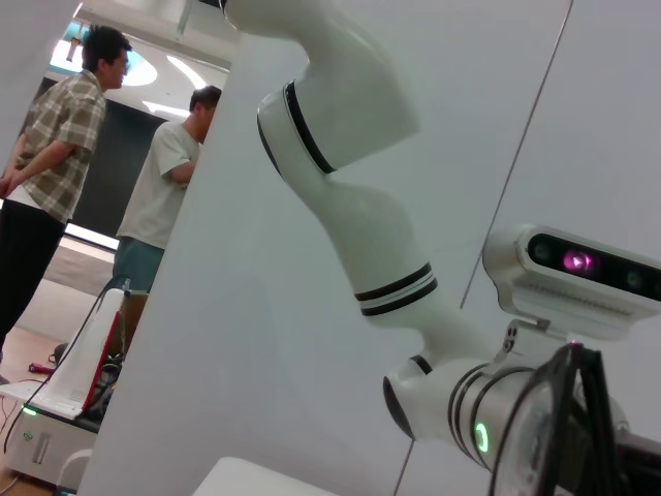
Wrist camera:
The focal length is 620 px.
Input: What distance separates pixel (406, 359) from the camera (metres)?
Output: Measured from the camera, pixel (406, 359) is 0.738 metres away.
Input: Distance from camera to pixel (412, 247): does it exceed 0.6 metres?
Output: nope
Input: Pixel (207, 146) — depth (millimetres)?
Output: From where the picture was taken, pixel (207, 146) is about 768 millimetres away.
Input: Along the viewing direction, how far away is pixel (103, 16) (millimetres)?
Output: Pixel (103, 16) has a depth from the camera of 3483 millimetres.
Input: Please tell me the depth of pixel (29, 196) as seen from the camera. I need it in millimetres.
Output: Pixel (29, 196) appears at a camera distance of 2002 millimetres.
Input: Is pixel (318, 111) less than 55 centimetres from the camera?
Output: yep
